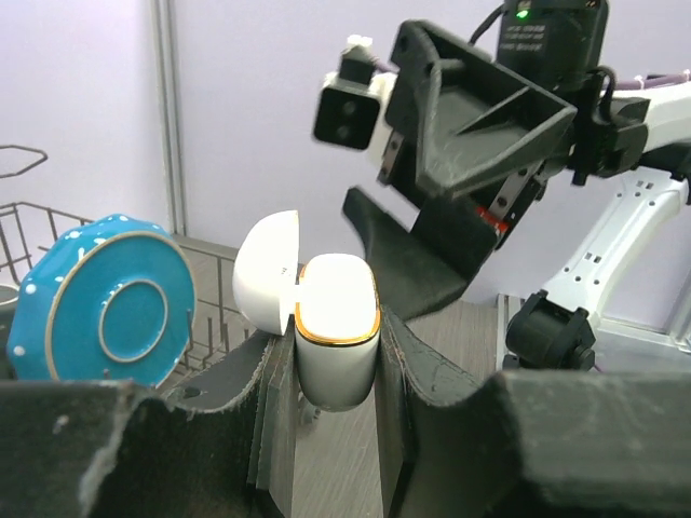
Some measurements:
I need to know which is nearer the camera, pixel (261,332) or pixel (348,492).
pixel (261,332)

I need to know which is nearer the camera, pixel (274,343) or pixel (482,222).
pixel (274,343)

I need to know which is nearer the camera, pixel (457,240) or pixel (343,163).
pixel (457,240)

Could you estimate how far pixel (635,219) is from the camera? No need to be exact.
46 centimetres

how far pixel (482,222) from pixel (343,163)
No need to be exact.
61 centimetres

